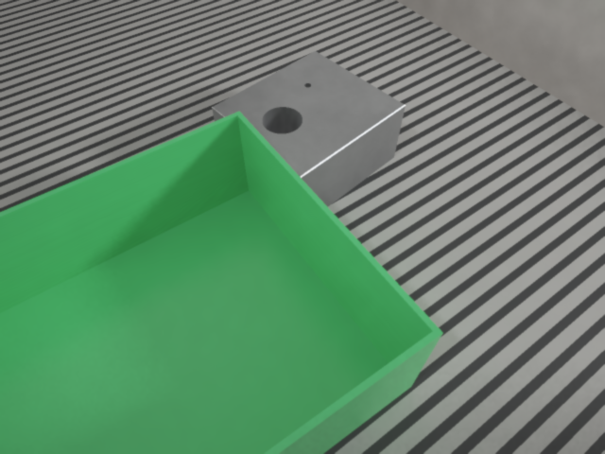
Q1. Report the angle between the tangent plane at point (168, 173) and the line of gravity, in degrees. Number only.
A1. 0

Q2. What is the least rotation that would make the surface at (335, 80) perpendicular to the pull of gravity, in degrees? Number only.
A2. 0

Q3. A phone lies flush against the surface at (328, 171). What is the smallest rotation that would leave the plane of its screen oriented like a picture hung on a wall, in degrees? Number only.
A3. 0

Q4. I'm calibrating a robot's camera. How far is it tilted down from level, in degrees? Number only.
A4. 53

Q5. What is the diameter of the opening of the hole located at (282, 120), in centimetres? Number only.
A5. 3.6

